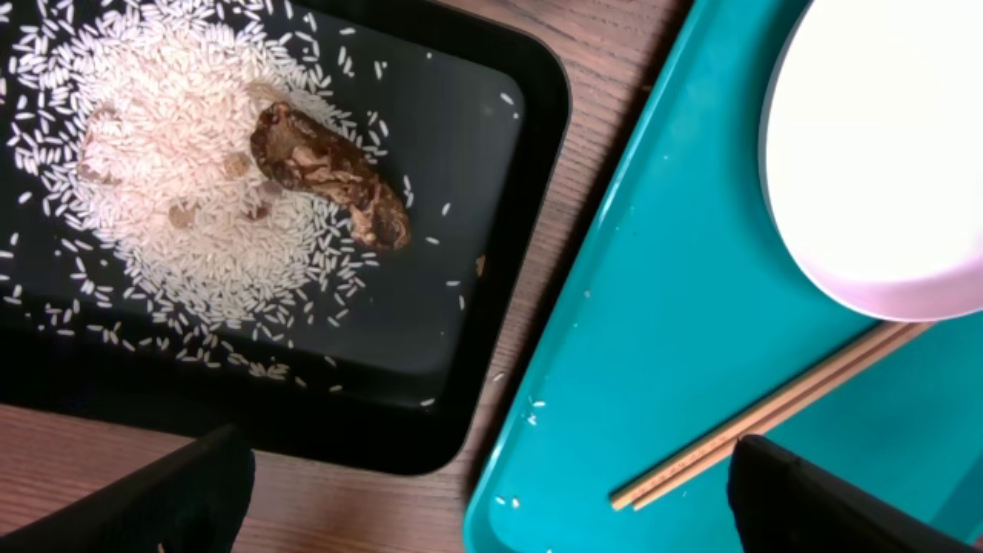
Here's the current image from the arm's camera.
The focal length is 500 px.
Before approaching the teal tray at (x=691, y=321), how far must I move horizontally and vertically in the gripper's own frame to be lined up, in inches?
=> 4.0 to the right / 2.3 down
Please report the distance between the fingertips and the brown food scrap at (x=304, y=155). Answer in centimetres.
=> 14.1
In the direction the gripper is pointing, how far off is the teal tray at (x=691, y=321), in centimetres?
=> 14.6
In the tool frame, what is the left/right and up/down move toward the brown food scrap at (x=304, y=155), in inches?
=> 2.8 to the left / 1.2 up
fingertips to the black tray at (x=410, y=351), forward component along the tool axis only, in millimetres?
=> 132
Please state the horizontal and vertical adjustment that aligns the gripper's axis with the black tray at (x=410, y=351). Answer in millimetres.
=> 39 to the left / 66 down
